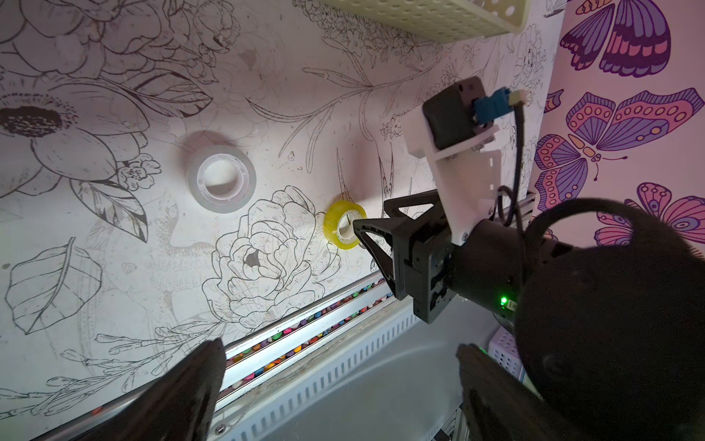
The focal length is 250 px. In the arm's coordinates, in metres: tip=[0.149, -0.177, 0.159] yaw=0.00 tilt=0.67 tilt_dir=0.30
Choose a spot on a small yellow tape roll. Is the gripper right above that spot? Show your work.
Small yellow tape roll: pixel (343, 212)
Spot straight below the gripper: (232, 237)
Gap right in the picture: about 0.105 m
Gap up in the picture: about 0.008 m
Picture right, in the arm's axes = (cos(yaw), sin(yaw)) = (cos(0.00), sin(0.00)) = (1.000, 0.000)
Picture up, in the arm's axes = (-sin(yaw), cos(yaw)) = (0.000, 1.000)
Move = gap right * picture right + gap up * picture up = 0.105 * (1.000, 0.000) + 0.008 * (0.000, 1.000) = (0.105, 0.008) m
Goal = tip + move = (0.149, -0.177) + (0.105, 0.008) = (0.254, -0.169) m
Distance to move = sqrt(0.105^2 + 0.008^2) = 0.105 m
Lined up (within 0.02 m)? 0.105 >= 0.02, so no
